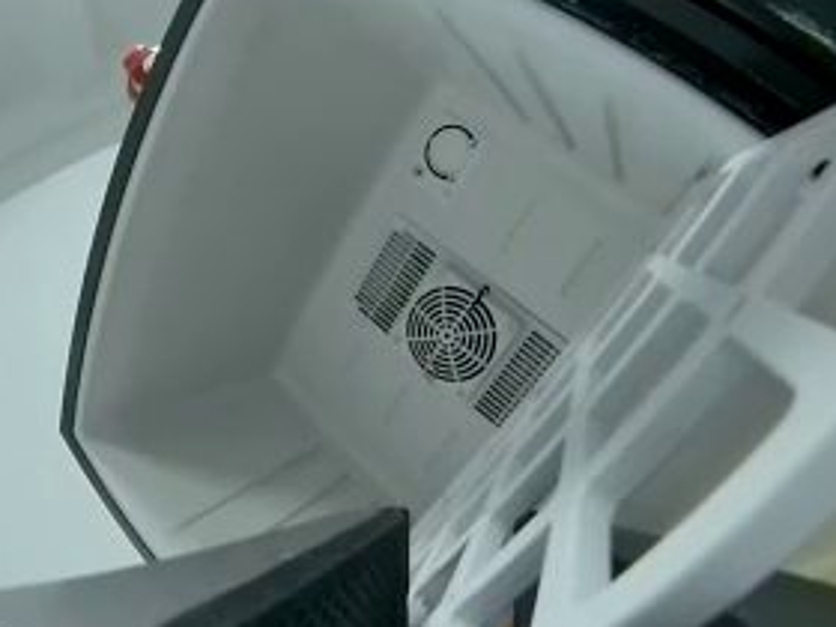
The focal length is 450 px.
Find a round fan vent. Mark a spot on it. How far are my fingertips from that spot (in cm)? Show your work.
Where the fingertips would meet: pixel (439, 514), depth ≈ 10.7 cm
Round fan vent: pixel (449, 326), depth ≈ 36.9 cm
Ahead = object depth - fingertip depth = 36.9 - 10.7 = 26.2 cm
Right of the fingertips ≈ -0.8 cm
Down from the fingertips ≈ -3.2 cm
Total distance = √(ahead² + right² + down²) = √(26.2² + (-0.8)² + (-3.2)²) = 26.4 cm
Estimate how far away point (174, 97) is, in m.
0.20
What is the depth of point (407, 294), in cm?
38.6
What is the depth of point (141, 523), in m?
0.25
